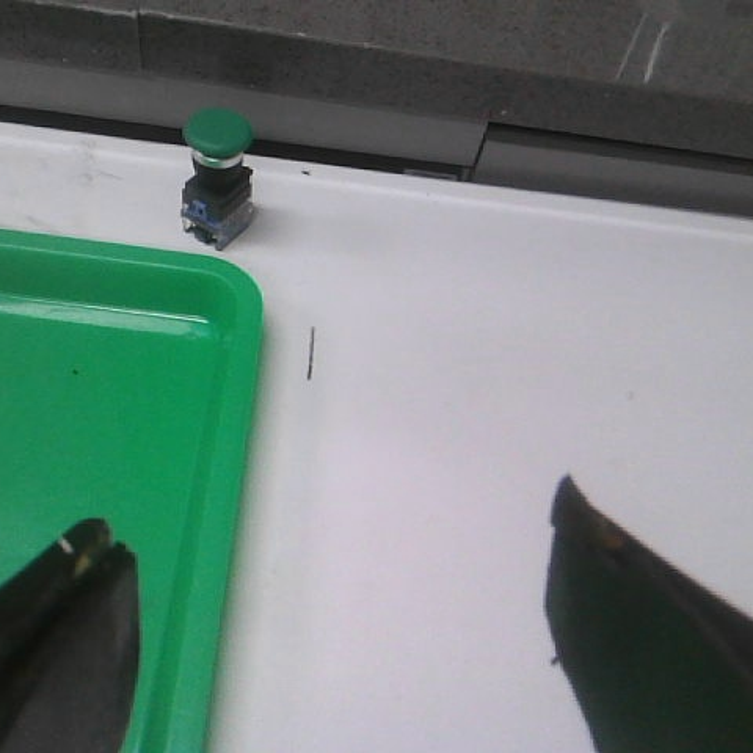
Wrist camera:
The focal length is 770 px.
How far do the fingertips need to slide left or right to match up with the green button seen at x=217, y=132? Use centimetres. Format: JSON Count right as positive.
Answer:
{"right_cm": -6.3}
